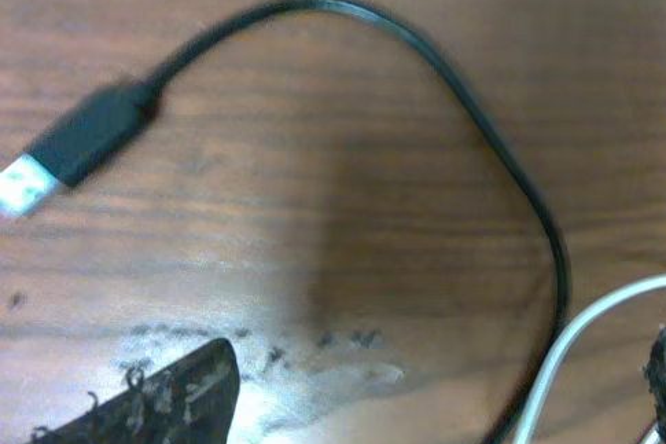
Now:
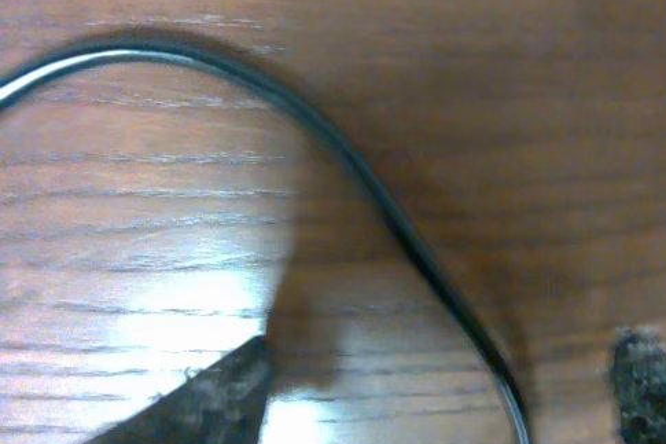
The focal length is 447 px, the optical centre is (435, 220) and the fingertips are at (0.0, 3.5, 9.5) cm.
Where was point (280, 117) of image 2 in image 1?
[405, 52]
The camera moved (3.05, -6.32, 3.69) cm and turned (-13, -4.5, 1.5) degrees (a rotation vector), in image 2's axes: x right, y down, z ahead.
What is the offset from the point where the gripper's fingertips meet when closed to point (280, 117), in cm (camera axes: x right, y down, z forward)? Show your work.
Match in image 1: (405, 52)
Lens distortion: small
With the camera's turn undone = (405, 52) rotated by (13, 4.5, -1.5) degrees = (432, -76)
Disparity in y = -76 − 117 = -193 px
Pixels from centre = -76 − 220 = -296 px
Depth = (focal length × move down − pixels from centre × move ahead) ÷ disparity = (447 × (-6.32) − (-296) × 3.69) ÷ (-193) = (-2825.04 − (-1092.24)) ÷ (-193) = -1732.8 ÷ (-193) = 9.0 cm
Right of the camera = (x − centre x) × depth ÷ focal length = (280 − 435) × 9.0 ÷ 447 = -3.1 cm
Down from the camera = (y − centre y) × depth ÷ focal length = (117 − 220) × 9.0 ÷ 447 = -2.1 cm
Offset = (right, down, depth) − fingertips = (-3.1, -2.1, 9.0) − (0.0, 3.5, 9.5) = (-3.1, -5.6, -0.5) cm
Would the fingertips close on that exact spot? no
